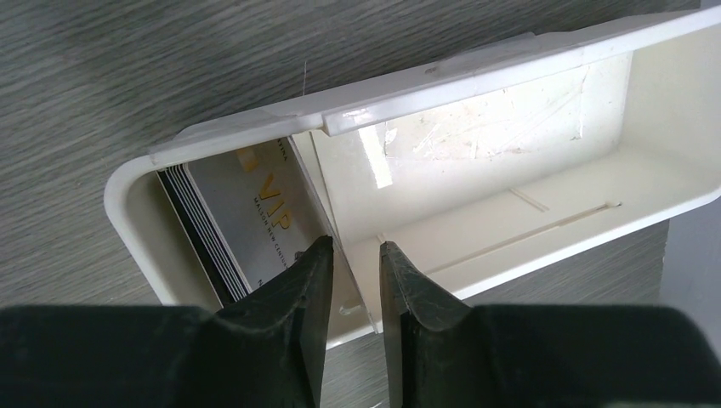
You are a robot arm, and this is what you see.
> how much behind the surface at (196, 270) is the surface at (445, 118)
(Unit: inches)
2 inches
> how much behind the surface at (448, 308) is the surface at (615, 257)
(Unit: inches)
9 inches
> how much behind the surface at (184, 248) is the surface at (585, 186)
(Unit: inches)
3 inches
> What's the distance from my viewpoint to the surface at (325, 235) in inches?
6 inches
